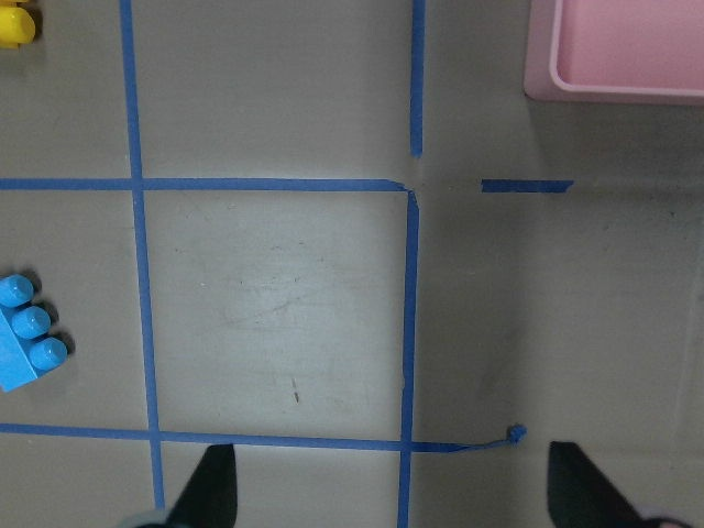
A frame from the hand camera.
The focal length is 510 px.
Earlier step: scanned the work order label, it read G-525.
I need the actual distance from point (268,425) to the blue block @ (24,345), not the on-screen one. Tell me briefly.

The distance is about 9.0 in.

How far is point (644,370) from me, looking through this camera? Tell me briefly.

About 17.5 in.

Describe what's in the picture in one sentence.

A gray surface marked with a grid of blue tape, with a blue toy block at the left edge, part of a yellow one at the top left, a pink container at the top right, and dark gripper fingers at the bottom.

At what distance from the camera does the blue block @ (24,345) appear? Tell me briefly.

Approximately 17.7 in.

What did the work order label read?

G-525

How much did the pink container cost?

Can't tell from the photo.

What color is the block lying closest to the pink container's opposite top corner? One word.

Yellow

